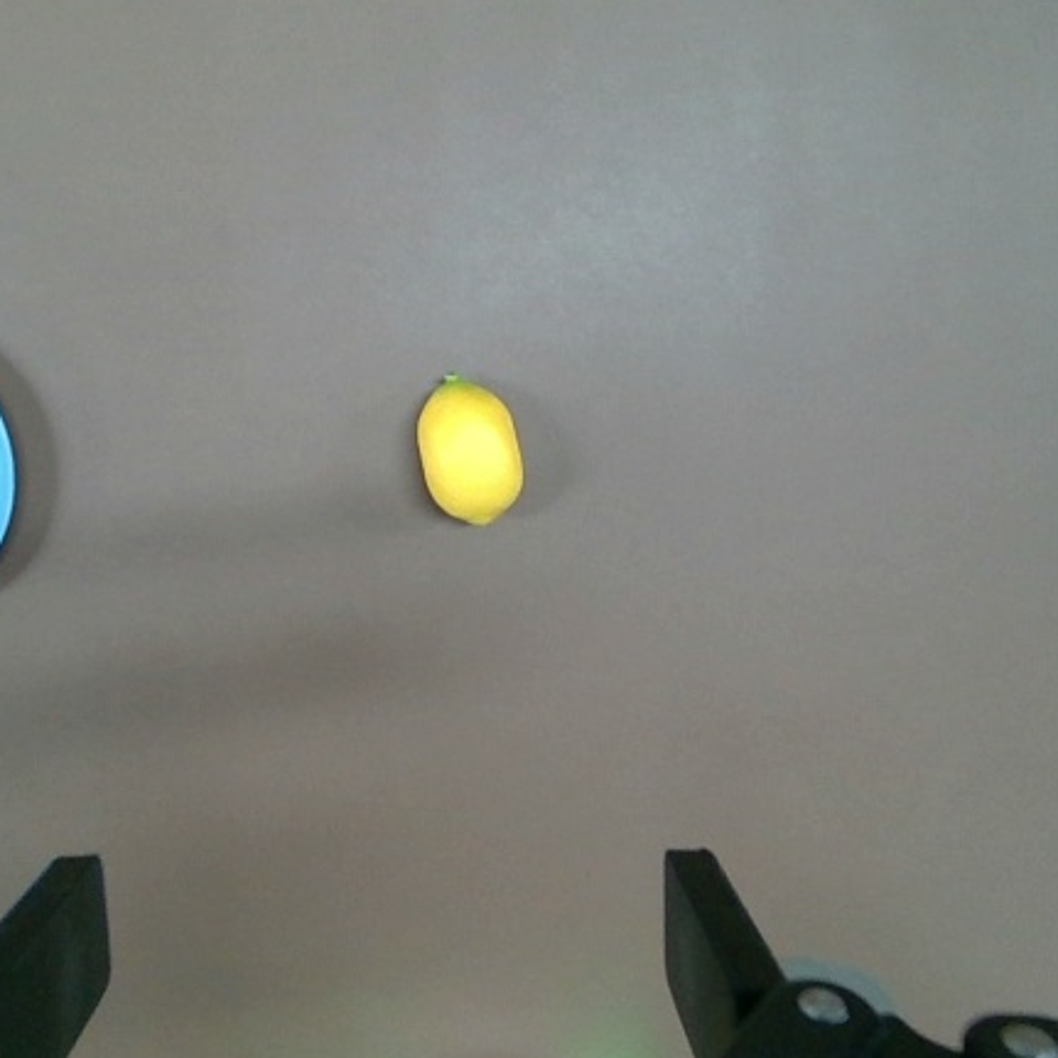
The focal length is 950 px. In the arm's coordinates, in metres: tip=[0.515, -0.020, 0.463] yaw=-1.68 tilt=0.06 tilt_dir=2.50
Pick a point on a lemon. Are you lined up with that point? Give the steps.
Lemon: pixel (470, 447)
Spot straight below the gripper: (445, 503)
Error right in the image ≈ 0.014 m
Error up in the image ≈ 0.036 m
Image right, in the arm's axes = (cos(yaw), sin(yaw)) = (cos(-1.68), sin(-1.68)) = (-0.109, -0.994)
Image up, in the arm's axes = (-sin(yaw), cos(yaw)) = (0.994, -0.109)
Move = error right * image right + error up * image up = 0.014 * (-0.109, -0.994) + 0.036 * (0.994, -0.109) = (0.034, -0.018) m
Goal = tip + move = (0.515, -0.020) + (0.034, -0.018) = (0.549, -0.038) m
Distance to move = sqrt(0.034^2 + (-0.018)^2) = 0.038 m
Lined up (within 0.02 m)? 0.038 >= 0.02, so no
